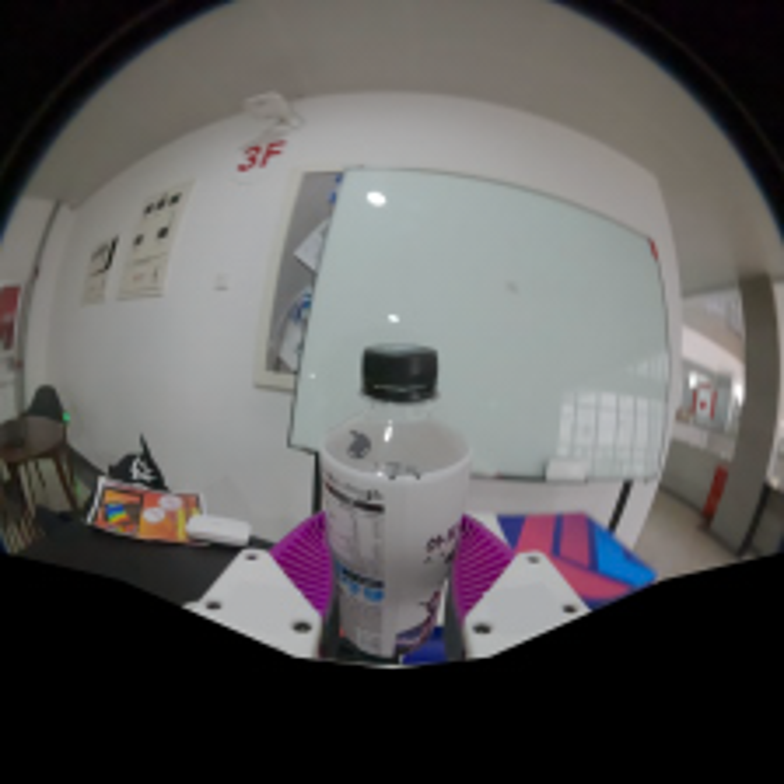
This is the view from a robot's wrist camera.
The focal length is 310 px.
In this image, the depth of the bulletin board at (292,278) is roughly 117 centimetres.
